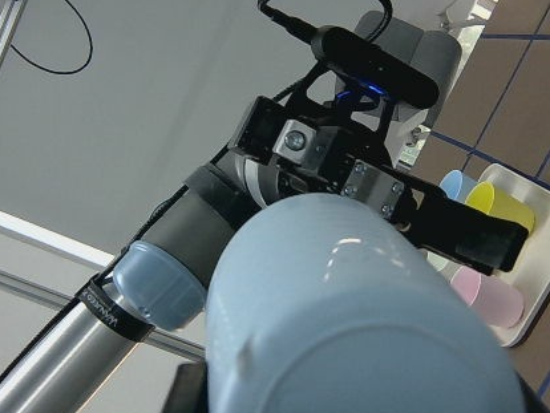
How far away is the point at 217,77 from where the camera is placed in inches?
92.20

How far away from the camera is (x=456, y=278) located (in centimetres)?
88.9

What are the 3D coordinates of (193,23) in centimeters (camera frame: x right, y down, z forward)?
(-30.6, -68.6, 228.6)

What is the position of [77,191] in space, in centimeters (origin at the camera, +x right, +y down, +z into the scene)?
(-76.2, -5.8, 242.1)

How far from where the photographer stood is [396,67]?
0.337m

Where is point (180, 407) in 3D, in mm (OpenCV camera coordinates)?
(-20, 42, 134)

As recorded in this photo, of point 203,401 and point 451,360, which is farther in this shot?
point 203,401

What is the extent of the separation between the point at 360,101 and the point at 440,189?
0.078 meters

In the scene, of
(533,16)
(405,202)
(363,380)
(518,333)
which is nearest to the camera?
(363,380)

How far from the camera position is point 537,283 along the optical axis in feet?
2.765

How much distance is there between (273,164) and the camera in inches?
12.61

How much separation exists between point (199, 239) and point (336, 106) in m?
0.162

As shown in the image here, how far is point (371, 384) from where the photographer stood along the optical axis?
118mm

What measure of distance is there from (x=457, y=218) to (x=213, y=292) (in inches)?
7.23

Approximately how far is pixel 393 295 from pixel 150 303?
36.2 cm

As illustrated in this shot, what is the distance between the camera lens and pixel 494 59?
123.7 centimetres

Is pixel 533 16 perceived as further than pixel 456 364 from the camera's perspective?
Yes

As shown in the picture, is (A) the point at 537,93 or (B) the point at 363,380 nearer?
(B) the point at 363,380

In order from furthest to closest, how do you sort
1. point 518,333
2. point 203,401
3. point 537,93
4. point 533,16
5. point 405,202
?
point 533,16 > point 537,93 > point 518,333 > point 405,202 > point 203,401

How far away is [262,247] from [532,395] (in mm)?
70

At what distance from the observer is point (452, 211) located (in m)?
0.317

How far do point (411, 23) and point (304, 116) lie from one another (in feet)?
7.153

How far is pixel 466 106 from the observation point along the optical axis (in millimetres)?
1273
